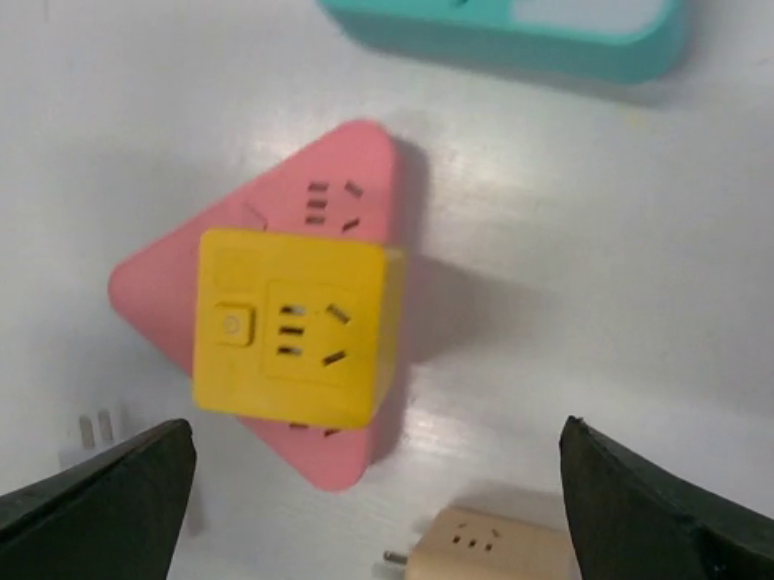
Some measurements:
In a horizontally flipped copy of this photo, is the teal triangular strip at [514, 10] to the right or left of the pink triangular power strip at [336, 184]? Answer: left
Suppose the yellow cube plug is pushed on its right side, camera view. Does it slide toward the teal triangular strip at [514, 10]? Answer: no
